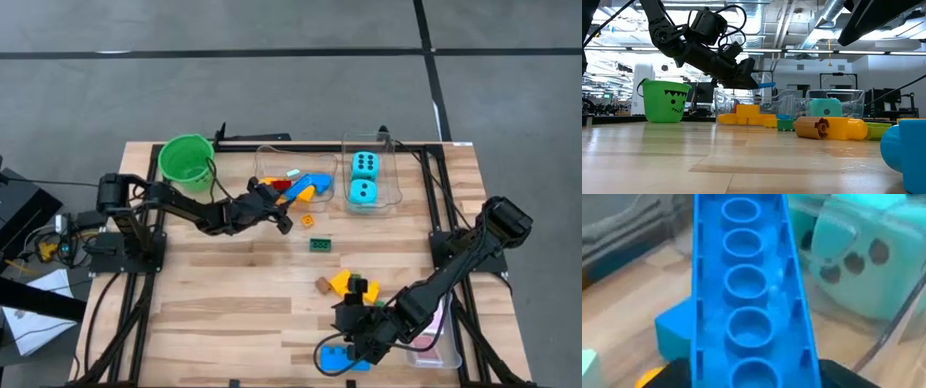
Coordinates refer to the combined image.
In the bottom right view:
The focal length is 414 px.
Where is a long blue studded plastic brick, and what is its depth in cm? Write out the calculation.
Position in the image: (749, 317)
Edges: (691, 317), (808, 315)
Size in the image = √((808 − 691)² + (317 − 315)²) = 117 px
True size ≈ 3.1 cm
Depth = focal length × true size / size in the image = 414 × 3.1 / 117 = 11.0 cm
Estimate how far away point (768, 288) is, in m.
0.116
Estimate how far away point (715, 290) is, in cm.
11.9
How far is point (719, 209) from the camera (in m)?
0.141
